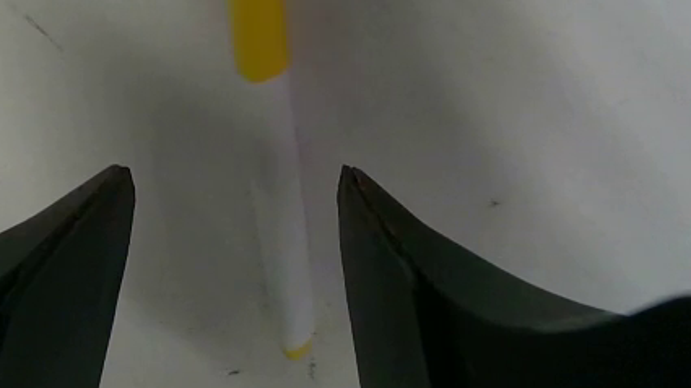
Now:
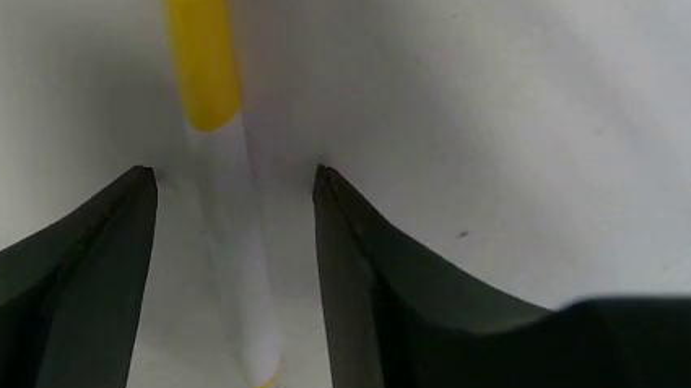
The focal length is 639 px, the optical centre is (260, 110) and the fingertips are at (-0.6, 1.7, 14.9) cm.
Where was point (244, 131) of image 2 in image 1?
[290, 96]
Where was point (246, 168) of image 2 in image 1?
[290, 130]
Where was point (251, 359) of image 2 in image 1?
[288, 325]
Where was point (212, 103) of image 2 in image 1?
[262, 56]
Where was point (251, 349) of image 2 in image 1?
[288, 315]
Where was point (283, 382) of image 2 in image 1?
[317, 355]
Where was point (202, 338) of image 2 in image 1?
[240, 305]
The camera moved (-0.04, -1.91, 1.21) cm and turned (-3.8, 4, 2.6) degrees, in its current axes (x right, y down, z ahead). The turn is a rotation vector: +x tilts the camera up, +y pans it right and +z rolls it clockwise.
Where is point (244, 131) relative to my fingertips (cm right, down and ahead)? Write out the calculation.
In image 1: (290, 96)
Lens distortion: small
With the camera's turn undone = (290, 96) rotated by (3.8, -4, -2.6) degrees = (244, 53)
Disparity in y = 53 - 131 = -78 px
Pixels from centre = 53 - 110 = -57 px
Depth = (focal length × move down - pixels from centre × move ahead) / disparity = (639 × (-1.91) - (-57) × 1.21) / (-78) = (-1220.49 - (-68.97)) / (-78) = -1151.52 / (-78) = 14.8 cm
Right of the camera = (x - centre x) × depth / focal length = (244 - 260) × 14.8 / 639 = -0.4 cm
Down from the camera = (y - centre y) × depth / focal length = (131 - 110) × 14.8 / 639 = 0.5 cm
Offset = (right, down, depth) - fingertips = (-0.4, 0.5, 14.8) - (-0.6, 1.7, 14.9) = (0.2, -1.2, -0.1) cm
Between the fingers? maybe
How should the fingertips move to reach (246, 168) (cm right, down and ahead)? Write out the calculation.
In image 1: (290, 130)
Lens distortion: small
With the camera's turn undone = (290, 130) rotated by (3.8, -4, -2.6) degrees = (245, 87)
Disparity in y = 87 - 168 = -81 px
Pixels from centre = 87 - 110 = -23 px
Depth = (focal length × move down - pixels from centre × move ahead) / disparity = (639 × (-1.91) - (-23) × 1.21) / (-81) = (-1220.49 - (-27.83)) / (-81) = -1192.66 / (-81) = 14.7 cm
Right of the camera = (x - centre x) × depth / focal length = (246 - 260) × 14.7 / 639 = -0.3 cm
Down from the camera = (y - centre y) × depth / focal length = (168 - 110) × 14.7 / 639 = 1.3 cm
Offset = (right, down, depth) - fingertips = (-0.3, 1.3, 14.7) - (-0.6, 1.7, 14.9) = (0.3, -0.4, -0.2) cm
Between the fingers? yes
